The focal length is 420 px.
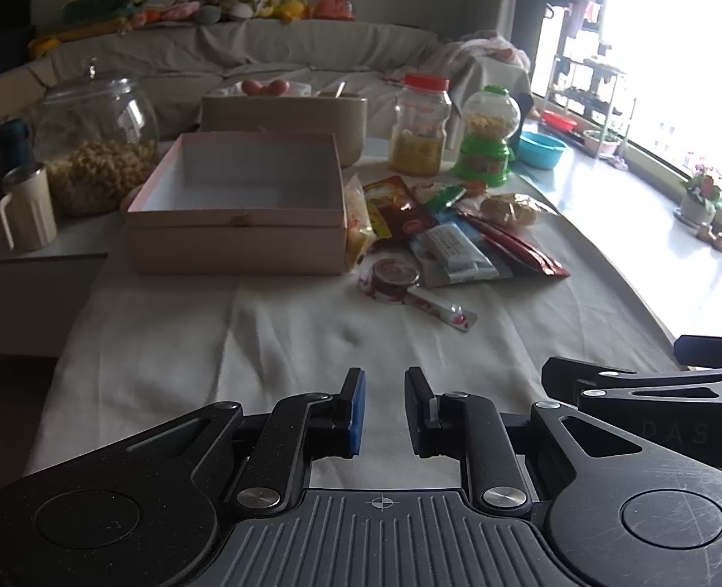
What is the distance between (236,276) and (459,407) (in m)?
0.305

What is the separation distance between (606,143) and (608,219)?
136.2 cm

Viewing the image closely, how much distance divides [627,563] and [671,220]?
284.5 centimetres

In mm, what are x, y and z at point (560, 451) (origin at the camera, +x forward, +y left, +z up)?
(72, -39, -32)

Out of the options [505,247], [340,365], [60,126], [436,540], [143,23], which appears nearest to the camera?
[436,540]

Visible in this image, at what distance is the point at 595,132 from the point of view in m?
2.925

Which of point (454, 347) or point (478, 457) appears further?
point (454, 347)

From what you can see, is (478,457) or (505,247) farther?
(505,247)

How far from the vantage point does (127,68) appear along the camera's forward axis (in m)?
1.738

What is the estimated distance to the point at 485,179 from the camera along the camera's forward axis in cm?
59.8

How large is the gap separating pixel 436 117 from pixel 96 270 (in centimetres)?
60.5

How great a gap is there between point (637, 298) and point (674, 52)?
3.119 m

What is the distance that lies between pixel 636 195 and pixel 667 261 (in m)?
0.910

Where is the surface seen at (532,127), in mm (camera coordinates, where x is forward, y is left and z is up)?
(3324, -1537, 1492)

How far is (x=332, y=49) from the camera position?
192.6 cm

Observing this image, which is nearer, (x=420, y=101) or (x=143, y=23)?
(x=420, y=101)

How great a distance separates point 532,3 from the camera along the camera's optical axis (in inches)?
68.20

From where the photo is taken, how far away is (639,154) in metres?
2.618

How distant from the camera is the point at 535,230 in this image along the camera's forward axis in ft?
1.646

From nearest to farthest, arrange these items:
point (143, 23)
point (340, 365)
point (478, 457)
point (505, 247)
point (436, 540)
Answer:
point (436, 540), point (478, 457), point (340, 365), point (505, 247), point (143, 23)

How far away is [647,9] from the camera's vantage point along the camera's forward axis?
2.036 metres

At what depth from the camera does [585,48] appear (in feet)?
9.126

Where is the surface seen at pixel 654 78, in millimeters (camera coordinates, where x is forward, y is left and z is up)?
(2304, -2261, 1648)
